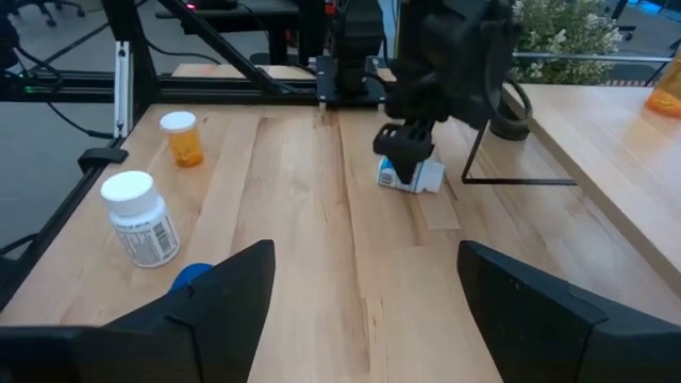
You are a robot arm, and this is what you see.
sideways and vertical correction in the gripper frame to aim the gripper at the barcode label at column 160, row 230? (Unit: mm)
You'd move 185 mm left and 95 mm down.
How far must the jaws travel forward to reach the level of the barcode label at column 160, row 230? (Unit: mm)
205 mm in the pointing direction.
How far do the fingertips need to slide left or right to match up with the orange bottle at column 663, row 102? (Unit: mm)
It's 326 mm right.
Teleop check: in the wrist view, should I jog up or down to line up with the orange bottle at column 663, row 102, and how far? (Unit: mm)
Move 20 mm up.
